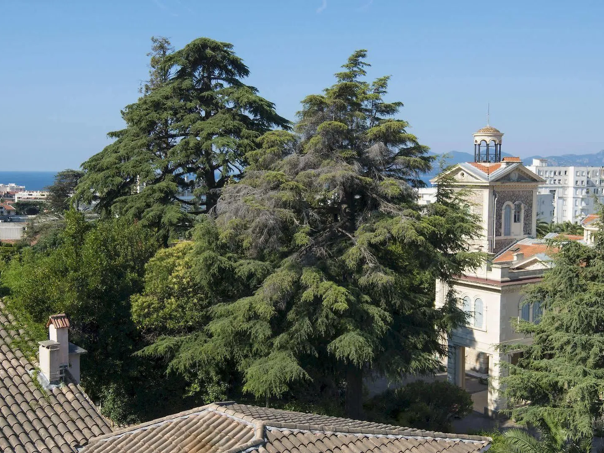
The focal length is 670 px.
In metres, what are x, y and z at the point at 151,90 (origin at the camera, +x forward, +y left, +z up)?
(37.94, 8.46, 7.63)

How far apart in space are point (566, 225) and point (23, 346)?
168 ft

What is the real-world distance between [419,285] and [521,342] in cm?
900

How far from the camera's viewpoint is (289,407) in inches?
799

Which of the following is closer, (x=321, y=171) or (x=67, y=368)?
(x=67, y=368)

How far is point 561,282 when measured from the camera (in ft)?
61.7

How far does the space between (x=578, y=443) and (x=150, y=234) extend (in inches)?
628

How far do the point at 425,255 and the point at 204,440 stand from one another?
10481 mm

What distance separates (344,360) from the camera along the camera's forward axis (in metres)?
18.9

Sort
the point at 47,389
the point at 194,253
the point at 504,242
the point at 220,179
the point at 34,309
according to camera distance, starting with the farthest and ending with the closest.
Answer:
the point at 504,242, the point at 220,179, the point at 194,253, the point at 34,309, the point at 47,389

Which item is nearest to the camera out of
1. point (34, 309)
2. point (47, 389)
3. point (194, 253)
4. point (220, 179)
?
point (47, 389)

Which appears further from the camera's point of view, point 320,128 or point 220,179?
point 220,179

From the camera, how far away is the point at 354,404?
20817 millimetres

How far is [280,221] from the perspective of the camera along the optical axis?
19.3 meters

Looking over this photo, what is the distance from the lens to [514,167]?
37933 mm

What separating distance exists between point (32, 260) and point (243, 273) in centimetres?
678

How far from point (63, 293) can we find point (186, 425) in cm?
844

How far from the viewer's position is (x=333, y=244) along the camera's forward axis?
2029 centimetres

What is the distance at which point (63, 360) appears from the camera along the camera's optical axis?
13.8 m

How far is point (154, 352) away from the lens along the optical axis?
67.4 feet

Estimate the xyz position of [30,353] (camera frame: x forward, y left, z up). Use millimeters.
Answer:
(14074, 5590, -2629)

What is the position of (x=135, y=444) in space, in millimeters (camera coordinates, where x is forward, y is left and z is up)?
(11399, 2806, -3675)

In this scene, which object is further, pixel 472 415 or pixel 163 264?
pixel 472 415
